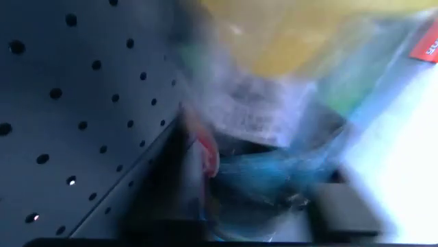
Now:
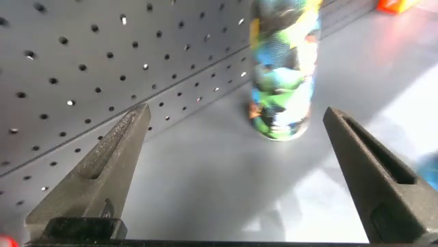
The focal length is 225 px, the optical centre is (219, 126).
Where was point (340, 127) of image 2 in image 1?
on the gripper
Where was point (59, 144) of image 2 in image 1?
out of view
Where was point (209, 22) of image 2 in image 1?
[96, 129]
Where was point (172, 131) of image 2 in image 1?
out of view
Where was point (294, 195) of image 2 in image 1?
out of view
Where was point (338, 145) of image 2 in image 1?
on the gripper
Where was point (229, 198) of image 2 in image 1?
out of view
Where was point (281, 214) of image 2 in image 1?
out of view
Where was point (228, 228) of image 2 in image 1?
out of view
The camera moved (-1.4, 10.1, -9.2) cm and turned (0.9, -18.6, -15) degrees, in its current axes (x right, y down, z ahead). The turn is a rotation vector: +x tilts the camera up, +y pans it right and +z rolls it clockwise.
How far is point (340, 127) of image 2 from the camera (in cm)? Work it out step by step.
In image 1: it moves with the camera, so can't triangulate
Depth by eye ≈ 10.9 cm
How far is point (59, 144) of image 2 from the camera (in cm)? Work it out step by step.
In image 1: out of view, so can't triangulate
Depth by eye ≈ 21.3 cm
